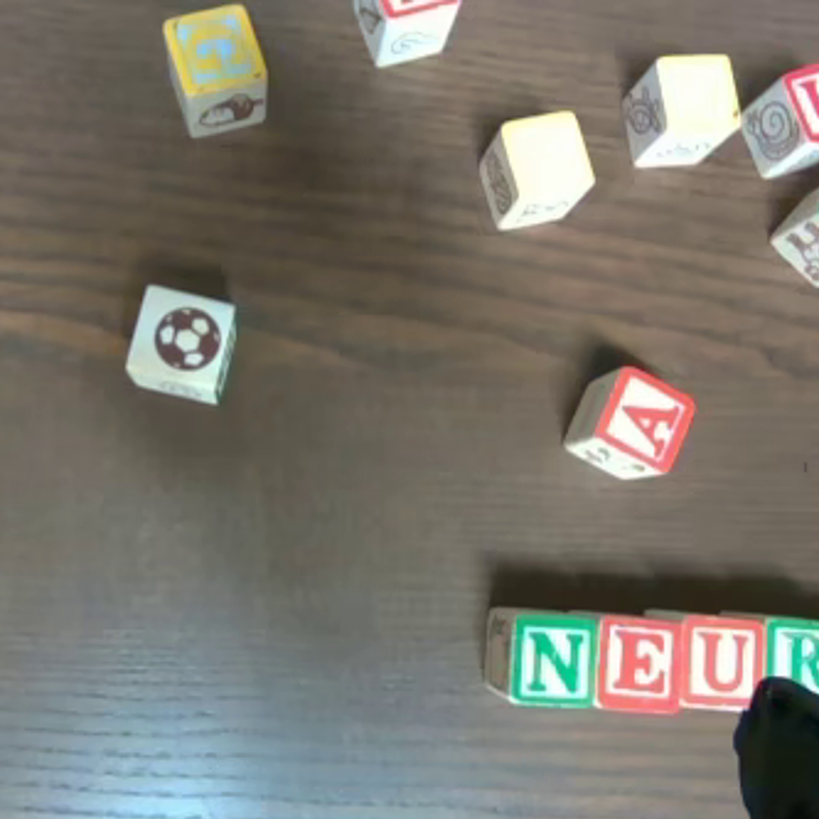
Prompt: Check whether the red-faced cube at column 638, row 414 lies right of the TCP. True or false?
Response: True.

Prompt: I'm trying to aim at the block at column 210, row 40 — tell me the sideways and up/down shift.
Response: 0.047 meters to the left, 0.077 meters up.

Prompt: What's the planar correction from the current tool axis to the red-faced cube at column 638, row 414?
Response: 0.102 meters to the right, 0.041 meters down.

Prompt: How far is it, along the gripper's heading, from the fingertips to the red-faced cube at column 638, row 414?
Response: ~0.184 meters.

